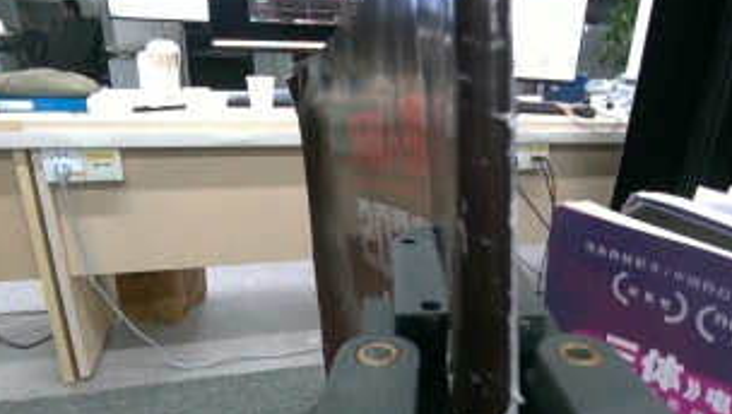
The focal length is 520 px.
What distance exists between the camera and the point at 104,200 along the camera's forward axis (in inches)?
53.56

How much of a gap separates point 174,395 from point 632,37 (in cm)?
346.7

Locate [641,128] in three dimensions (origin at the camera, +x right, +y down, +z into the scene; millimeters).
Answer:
(693, -197, 1273)

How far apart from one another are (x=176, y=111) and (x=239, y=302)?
2.595ft

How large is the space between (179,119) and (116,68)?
2.86 metres

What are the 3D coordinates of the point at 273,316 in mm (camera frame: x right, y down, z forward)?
(-324, 388, 1858)

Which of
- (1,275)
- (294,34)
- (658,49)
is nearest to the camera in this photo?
(658,49)

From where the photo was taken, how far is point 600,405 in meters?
0.06

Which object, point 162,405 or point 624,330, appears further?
point 162,405

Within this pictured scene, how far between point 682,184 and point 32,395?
1.81 m

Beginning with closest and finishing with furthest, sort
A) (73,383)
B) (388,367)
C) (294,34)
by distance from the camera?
(388,367) → (73,383) → (294,34)

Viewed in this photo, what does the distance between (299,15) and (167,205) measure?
0.76 meters

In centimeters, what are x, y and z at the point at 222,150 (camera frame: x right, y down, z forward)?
(-36.2, -14.3, 136.9)

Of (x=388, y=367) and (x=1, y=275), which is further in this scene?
(x=1, y=275)

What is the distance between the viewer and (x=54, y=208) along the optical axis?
4.377ft

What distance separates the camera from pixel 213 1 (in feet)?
5.41

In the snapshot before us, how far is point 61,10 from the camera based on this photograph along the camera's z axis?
3.98m

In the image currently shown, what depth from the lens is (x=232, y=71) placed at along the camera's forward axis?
356.3 cm

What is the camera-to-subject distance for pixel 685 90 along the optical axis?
48.04 inches

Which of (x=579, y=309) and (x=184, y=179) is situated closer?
(x=579, y=309)

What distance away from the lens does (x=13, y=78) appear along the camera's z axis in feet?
4.47

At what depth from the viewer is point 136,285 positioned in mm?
1769

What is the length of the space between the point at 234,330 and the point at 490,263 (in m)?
1.81
